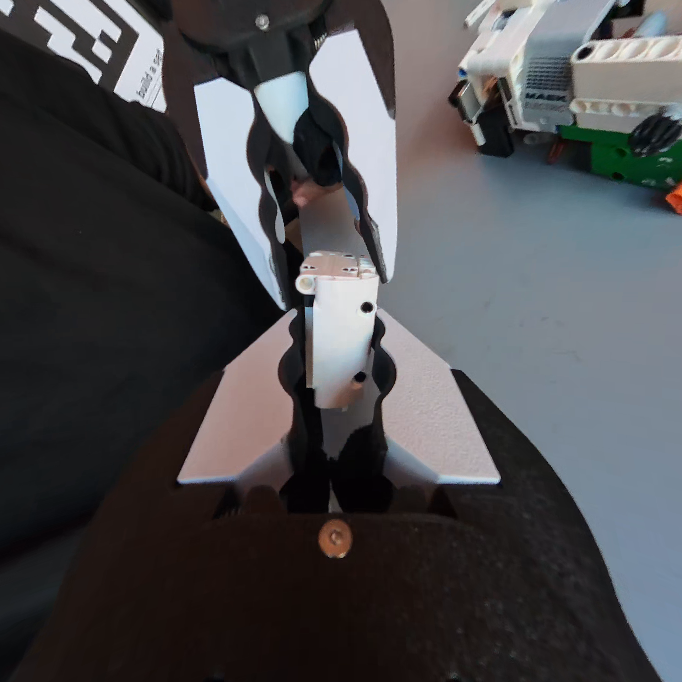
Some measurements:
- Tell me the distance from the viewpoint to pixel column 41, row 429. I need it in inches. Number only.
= 6.8
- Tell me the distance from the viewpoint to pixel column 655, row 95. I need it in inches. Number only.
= 3.9
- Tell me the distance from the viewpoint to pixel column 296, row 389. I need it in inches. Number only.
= 10.6
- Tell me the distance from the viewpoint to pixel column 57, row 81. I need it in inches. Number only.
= 9.8
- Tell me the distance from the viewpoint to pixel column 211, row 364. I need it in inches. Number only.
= 10.0
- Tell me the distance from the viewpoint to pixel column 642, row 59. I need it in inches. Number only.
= 3.6
